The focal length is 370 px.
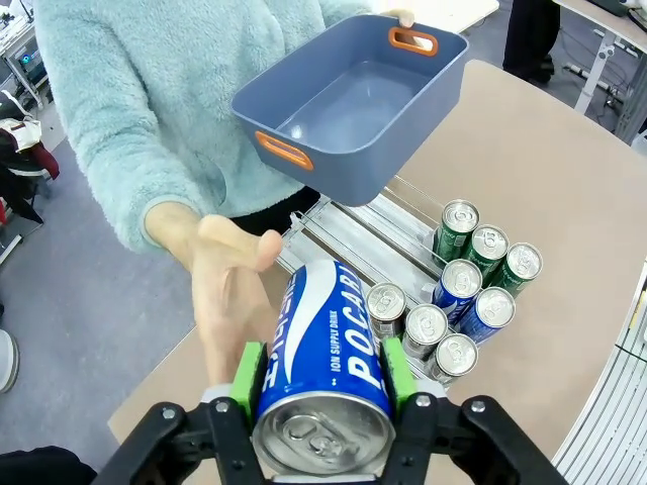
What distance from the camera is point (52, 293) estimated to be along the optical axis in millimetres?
1672

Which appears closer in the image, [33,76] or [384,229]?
[384,229]

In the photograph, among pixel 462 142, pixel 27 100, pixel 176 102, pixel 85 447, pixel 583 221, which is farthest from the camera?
pixel 27 100

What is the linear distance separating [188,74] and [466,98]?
24.20 inches

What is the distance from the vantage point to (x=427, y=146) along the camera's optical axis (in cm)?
70.2

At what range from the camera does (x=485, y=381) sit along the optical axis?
0.49 meters

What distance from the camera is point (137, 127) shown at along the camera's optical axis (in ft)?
1.28

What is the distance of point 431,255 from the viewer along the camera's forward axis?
59.0cm

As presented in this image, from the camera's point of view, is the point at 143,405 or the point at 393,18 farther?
the point at 143,405

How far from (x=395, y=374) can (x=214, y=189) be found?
0.50 m

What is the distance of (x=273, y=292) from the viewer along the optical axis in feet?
1.99

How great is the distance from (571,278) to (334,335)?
1.946 feet

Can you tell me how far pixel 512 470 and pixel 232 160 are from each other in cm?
54.5

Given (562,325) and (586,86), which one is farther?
(586,86)

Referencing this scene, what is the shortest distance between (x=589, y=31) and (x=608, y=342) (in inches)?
134.05

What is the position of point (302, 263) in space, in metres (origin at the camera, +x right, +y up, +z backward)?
(-0.038, -0.029, -0.617)

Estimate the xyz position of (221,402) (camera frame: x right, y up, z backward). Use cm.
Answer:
(-3.2, -4.8, -10.2)

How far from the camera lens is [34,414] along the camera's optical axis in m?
1.34

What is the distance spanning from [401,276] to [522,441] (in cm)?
50.6

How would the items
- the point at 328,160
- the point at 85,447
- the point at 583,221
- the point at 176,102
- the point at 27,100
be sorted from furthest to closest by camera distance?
the point at 27,100, the point at 85,447, the point at 583,221, the point at 176,102, the point at 328,160

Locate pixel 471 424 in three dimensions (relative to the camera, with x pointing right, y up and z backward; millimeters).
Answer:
(43, -53, -93)

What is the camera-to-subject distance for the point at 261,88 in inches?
17.17

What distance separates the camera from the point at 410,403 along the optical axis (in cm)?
10.1
